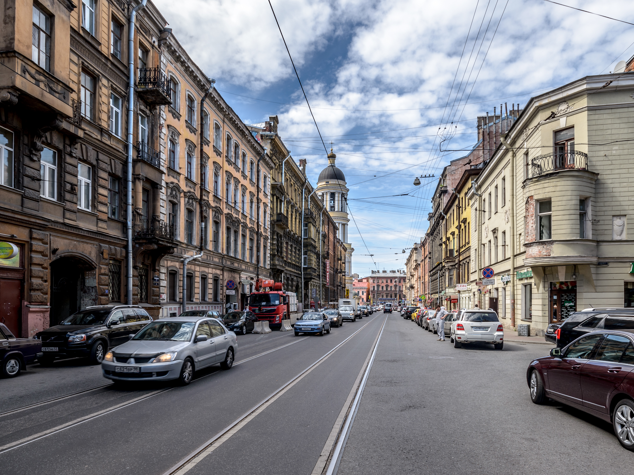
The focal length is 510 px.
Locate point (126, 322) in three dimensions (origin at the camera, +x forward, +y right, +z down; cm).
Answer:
(1601, -598, 268)

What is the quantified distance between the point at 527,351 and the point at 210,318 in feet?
41.7

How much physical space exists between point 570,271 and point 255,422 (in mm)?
21105

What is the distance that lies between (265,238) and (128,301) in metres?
28.3

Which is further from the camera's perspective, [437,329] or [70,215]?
[437,329]

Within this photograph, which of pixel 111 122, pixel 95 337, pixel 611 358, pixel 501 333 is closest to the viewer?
pixel 611 358

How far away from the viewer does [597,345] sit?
769 cm

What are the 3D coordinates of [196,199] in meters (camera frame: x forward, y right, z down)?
(32.42, -7.62, -2.42)

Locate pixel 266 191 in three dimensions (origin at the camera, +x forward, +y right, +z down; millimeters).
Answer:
(51725, -5133, -4590)

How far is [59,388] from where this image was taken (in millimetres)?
10340

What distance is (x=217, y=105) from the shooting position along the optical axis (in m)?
36.6

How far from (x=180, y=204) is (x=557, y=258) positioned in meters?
20.3

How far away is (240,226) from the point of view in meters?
42.1

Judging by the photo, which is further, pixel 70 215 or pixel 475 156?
pixel 475 156

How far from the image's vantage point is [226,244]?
127ft

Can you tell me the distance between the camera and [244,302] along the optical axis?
4308 centimetres

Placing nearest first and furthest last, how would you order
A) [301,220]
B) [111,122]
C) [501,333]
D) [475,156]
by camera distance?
[501,333]
[111,122]
[475,156]
[301,220]

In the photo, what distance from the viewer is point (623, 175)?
78.7 ft

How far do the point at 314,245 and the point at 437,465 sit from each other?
69880 mm

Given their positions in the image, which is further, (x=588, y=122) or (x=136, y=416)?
(x=588, y=122)

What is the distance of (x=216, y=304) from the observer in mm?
35500

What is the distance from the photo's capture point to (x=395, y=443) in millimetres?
6418

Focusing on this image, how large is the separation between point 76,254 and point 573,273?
71.3 feet
